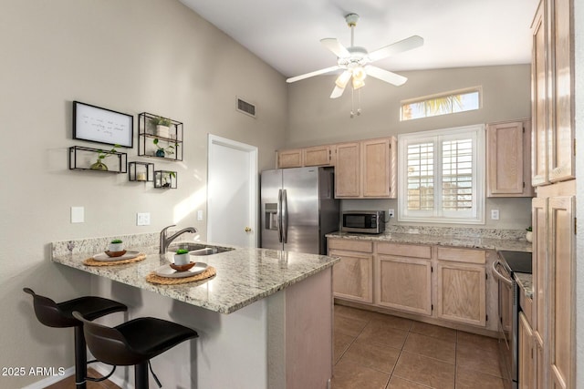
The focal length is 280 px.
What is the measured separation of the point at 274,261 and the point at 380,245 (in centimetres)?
194

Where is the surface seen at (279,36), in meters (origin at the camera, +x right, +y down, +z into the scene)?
(-0.15, -1.98, 3.48)

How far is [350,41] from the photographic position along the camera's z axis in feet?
10.4

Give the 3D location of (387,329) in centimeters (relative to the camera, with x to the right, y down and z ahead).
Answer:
(104, 148, 303)

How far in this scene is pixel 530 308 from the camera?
1424mm

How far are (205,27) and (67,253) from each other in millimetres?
2846

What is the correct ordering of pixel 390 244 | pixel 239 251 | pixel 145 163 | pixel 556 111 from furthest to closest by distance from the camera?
pixel 390 244 > pixel 145 163 > pixel 239 251 > pixel 556 111

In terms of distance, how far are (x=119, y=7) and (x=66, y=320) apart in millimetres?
2616

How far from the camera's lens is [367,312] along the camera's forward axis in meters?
3.50

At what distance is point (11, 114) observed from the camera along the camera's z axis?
1906 millimetres

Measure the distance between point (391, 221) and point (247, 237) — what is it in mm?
2085

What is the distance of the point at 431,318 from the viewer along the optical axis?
3.14 meters

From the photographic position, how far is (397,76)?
2.56 m

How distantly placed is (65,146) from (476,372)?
3755mm

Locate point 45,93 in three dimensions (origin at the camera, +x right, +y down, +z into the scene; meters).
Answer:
(-1.84, -0.75, 2.06)

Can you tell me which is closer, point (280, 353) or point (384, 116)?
point (280, 353)

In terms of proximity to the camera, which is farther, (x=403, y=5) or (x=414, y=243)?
(x=414, y=243)

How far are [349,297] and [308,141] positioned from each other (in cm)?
254

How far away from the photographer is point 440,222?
11.7 ft

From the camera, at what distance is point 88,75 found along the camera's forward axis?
229cm

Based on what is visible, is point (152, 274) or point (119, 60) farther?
point (119, 60)

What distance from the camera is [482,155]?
3285 millimetres

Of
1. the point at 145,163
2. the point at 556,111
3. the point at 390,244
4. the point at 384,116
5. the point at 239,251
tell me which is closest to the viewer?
the point at 556,111
